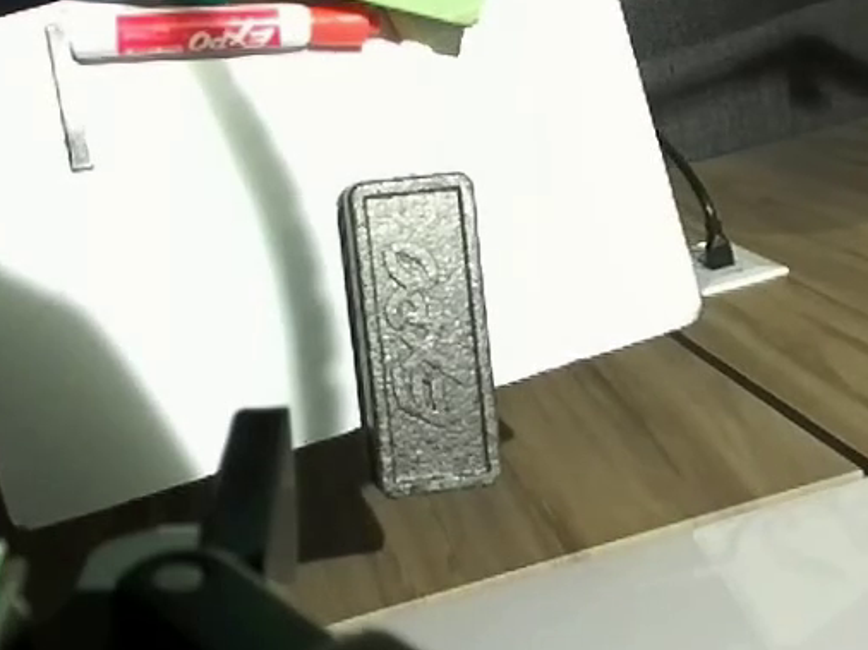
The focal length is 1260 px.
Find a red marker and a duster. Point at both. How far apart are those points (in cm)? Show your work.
Red marker: at (213, 33), depth: about 49.7 cm
Duster: at (426, 338), depth: about 50.8 cm
Gap in the image plane: about 14.7 cm
Depth gap = 50.8 - 49.7 = 1.1 cm
Distance = sqrt(gap in the image plane^2 + depth gap^2) = sqrt(14.7^2 + 1.1^2) = 14.7 cm
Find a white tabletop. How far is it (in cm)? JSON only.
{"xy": [144, 251], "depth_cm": 51.2}
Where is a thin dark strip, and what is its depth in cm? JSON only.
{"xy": [67, 100], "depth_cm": 49.9}
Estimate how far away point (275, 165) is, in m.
0.514
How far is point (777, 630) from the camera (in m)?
0.620
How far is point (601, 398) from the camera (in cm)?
94.0
